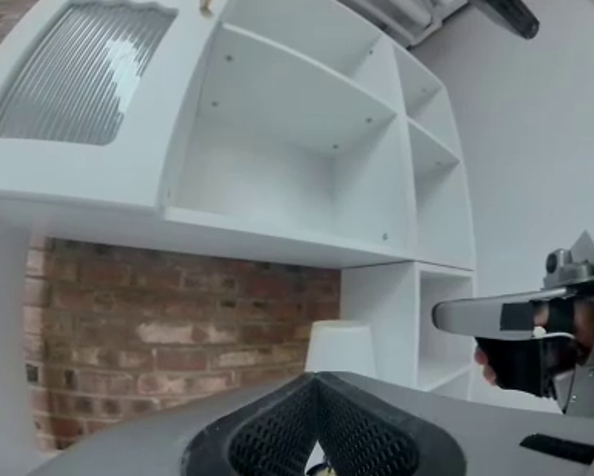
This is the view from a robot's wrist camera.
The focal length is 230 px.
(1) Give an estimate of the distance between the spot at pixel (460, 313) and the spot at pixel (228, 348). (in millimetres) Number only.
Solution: 499
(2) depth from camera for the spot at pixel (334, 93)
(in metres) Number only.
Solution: 0.431
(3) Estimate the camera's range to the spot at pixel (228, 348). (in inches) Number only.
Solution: 19.7
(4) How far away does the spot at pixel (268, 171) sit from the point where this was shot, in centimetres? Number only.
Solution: 55.8
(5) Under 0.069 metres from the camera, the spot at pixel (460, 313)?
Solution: No
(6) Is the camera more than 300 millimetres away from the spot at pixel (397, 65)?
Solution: Yes
